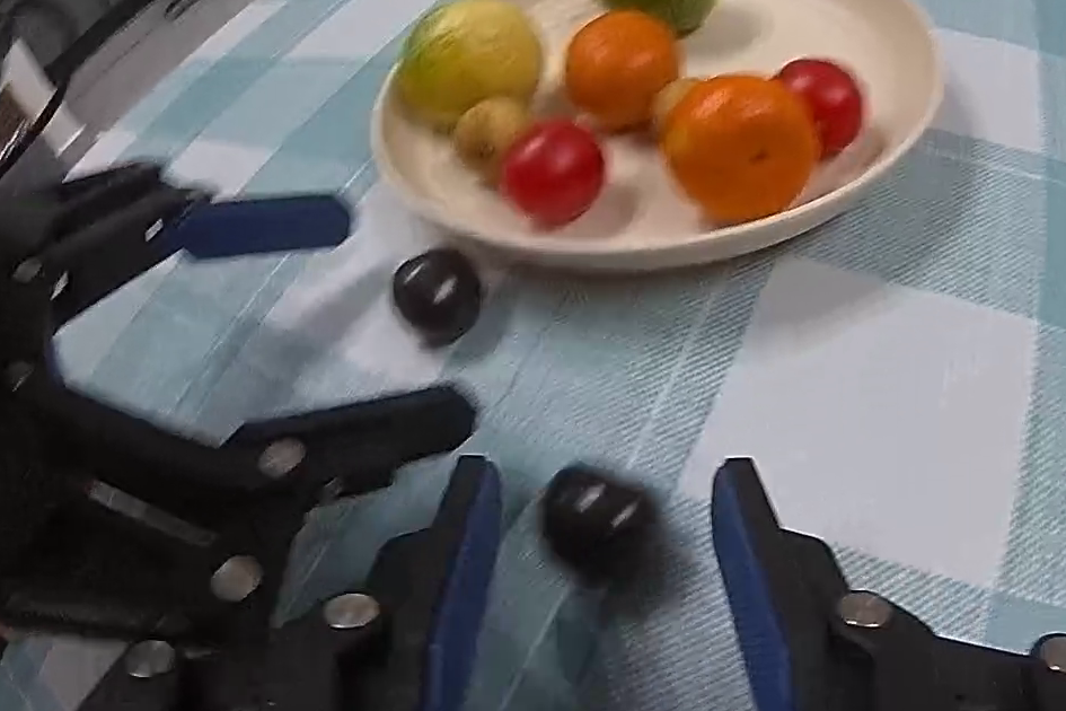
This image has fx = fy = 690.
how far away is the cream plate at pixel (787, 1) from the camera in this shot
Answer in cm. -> I'd say 25.8 centimetres.
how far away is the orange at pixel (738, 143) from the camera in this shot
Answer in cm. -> I'd say 16.9 centimetres.
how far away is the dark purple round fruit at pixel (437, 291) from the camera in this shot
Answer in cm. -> I'd say 18.0 centimetres.
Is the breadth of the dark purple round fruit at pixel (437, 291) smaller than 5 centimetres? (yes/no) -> Yes
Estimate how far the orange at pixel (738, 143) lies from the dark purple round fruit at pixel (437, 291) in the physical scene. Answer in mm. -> Straight line: 87 millimetres.
